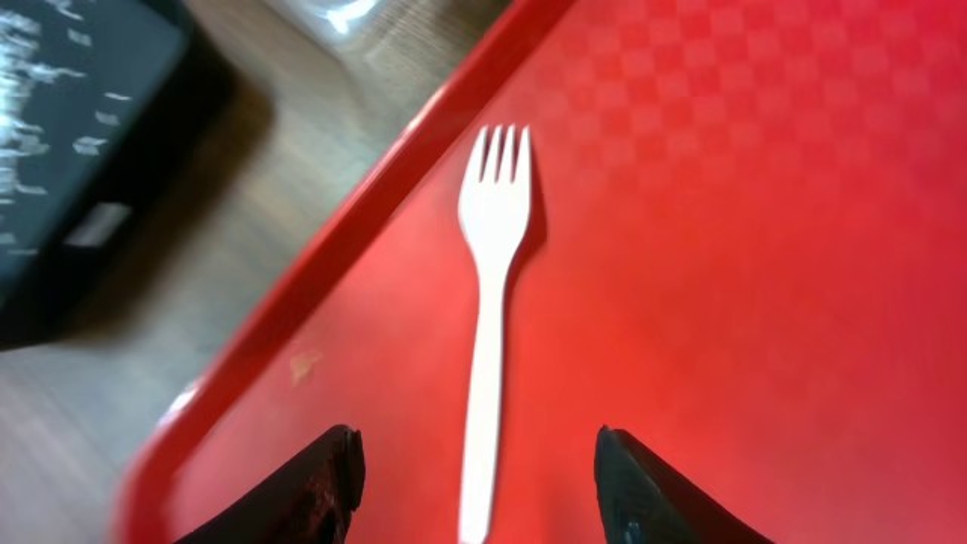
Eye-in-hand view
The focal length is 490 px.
I need to point straight at the red tray near (726, 180). How much left/right, how much up/down?
(A) right: 4 inches, down: 1 inch
(B) right: 4 inches, up: 1 inch
(C) left: 4 inches, down: 1 inch
(D) left: 4 inches, up: 1 inch
B
Tool tip moves 2 inches along its heading. Still short of the plain white fork near (491, 302) afterwards?
(A) Yes
(B) No
A
how far ahead along the gripper direction is the red tray near (726, 180)
(A) 5 inches
(B) 7 inches
A
